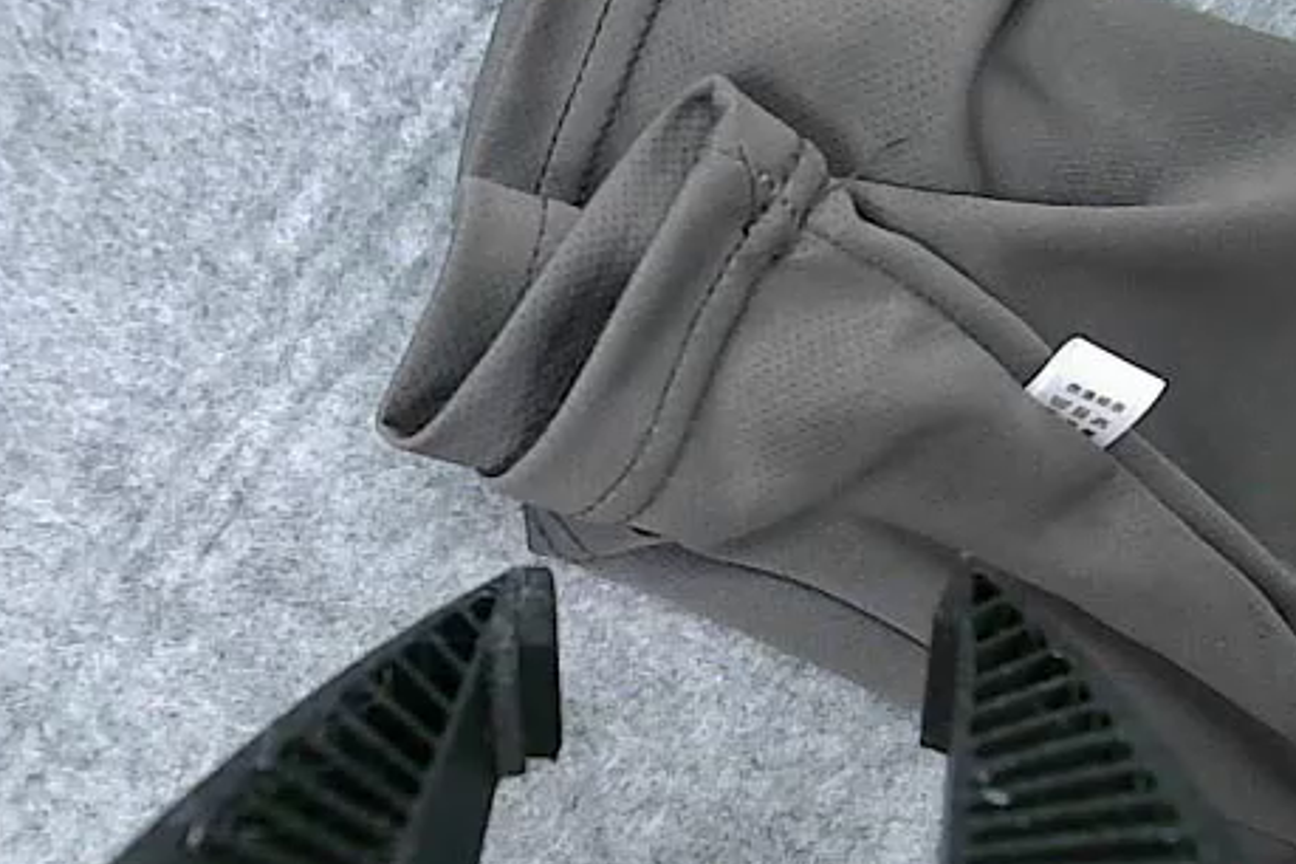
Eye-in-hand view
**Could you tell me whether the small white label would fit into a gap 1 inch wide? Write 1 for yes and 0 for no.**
1

